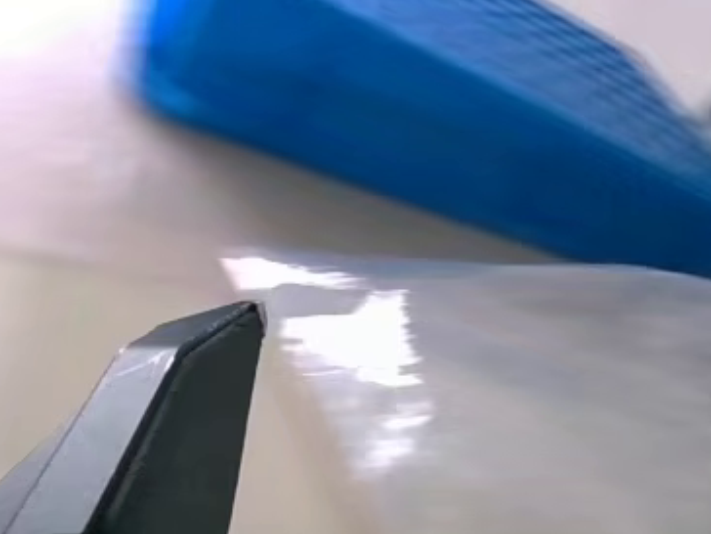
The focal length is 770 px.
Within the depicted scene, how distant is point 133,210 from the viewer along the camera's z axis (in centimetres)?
20.9

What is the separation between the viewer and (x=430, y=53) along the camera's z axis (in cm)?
25.6

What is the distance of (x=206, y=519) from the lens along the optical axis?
0.08 m

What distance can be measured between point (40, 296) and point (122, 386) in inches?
4.29

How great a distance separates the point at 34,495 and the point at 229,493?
0.03 m

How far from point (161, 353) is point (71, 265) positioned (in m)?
0.12

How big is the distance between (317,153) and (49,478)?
0.21 metres

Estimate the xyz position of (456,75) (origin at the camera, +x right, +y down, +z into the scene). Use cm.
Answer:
(3.4, -6.5, 25.9)

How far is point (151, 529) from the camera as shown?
0.07 meters

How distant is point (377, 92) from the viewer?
0.854 feet

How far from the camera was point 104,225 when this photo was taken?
7.86 inches

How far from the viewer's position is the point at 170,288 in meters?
0.19

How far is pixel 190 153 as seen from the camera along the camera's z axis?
0.797 ft

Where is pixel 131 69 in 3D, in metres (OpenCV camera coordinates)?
(-0.071, -0.063, 0.259)

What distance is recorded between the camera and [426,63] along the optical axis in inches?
10.09

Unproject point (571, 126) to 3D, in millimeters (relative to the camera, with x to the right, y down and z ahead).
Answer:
(79, -52, 274)
